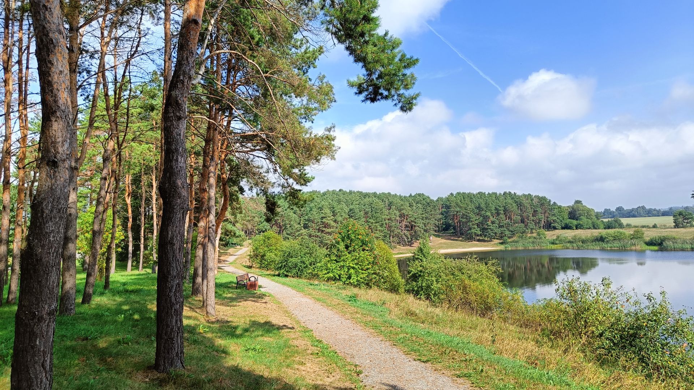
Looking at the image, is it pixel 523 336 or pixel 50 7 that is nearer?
pixel 50 7

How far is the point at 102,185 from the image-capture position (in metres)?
10.1

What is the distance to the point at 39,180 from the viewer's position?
10.6ft

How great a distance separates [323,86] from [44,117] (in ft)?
19.5

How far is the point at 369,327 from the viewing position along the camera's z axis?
30.8ft

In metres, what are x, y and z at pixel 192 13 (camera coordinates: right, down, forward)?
(-2.47, -2.91, 5.55)

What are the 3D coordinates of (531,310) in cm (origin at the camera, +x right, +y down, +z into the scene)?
(816, 510, 1536)

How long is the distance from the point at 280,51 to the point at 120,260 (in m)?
35.6

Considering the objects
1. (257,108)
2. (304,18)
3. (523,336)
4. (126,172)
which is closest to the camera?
(304,18)

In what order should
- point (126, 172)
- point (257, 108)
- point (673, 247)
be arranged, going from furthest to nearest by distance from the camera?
point (673, 247), point (126, 172), point (257, 108)

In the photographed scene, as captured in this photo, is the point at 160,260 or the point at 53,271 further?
the point at 160,260

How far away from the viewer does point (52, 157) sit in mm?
3443

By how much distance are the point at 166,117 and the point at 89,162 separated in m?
20.8

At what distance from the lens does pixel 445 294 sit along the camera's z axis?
20.6m

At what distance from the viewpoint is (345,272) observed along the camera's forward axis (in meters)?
21.0

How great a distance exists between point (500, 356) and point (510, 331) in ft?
14.5

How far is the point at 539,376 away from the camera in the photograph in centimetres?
602

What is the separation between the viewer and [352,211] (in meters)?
77.8

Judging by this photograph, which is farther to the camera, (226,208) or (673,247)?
(673,247)

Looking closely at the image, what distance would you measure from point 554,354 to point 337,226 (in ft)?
174

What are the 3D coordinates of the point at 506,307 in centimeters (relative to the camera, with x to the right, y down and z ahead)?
(778, 549, 1695)

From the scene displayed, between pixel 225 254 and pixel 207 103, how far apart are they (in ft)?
165

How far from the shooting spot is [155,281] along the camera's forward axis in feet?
52.3
